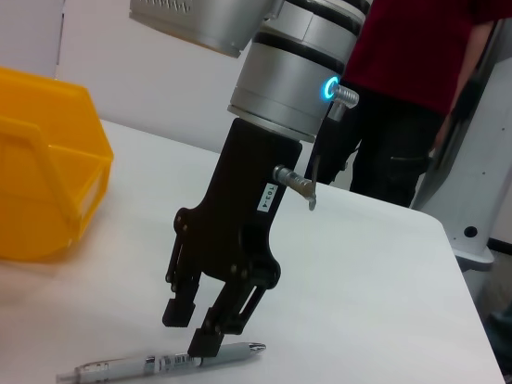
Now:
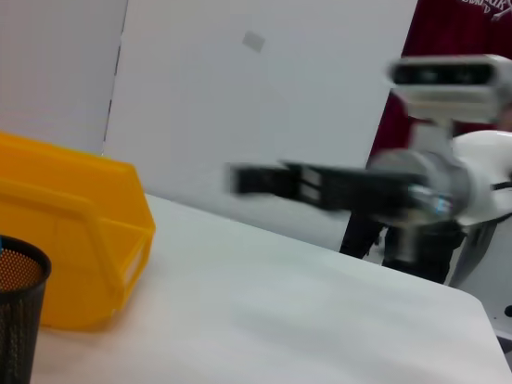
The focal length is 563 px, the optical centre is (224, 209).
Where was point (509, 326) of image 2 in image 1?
[468, 247]
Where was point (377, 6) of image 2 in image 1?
out of view
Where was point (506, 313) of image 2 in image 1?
[466, 234]
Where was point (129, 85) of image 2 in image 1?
[81, 3]
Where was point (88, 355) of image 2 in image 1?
[46, 286]
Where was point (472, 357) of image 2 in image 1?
[431, 276]
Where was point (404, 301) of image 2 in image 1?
[367, 225]
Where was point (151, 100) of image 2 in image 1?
[106, 20]
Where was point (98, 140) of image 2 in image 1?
[51, 64]
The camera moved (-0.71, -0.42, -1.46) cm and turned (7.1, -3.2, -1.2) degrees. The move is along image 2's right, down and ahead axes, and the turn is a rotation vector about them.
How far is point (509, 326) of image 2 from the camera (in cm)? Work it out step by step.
In image 1: (468, 247)
Lens distortion: small
Without the rotation = (468, 247) rotated by (-7.1, 3.2, 1.2) degrees = (509, 326)
Parallax in x = 509 - 509 = 0 px, too small to triangulate
Estimated depth ~ 200.0 cm
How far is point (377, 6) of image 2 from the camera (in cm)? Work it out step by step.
In image 1: out of view, so can't triangulate
Estimated depth ~ 77.8 cm
